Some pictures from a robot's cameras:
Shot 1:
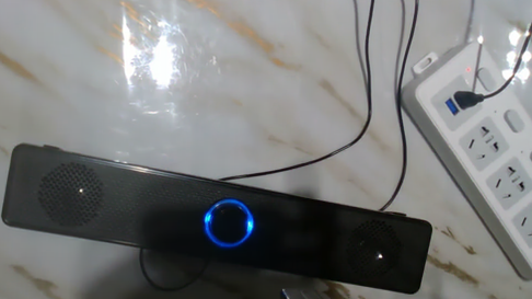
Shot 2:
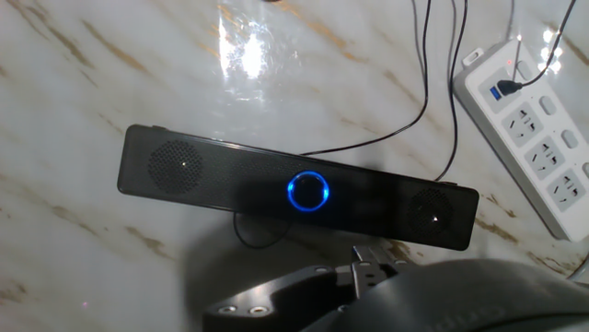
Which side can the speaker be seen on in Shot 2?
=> left
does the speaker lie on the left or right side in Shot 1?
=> left
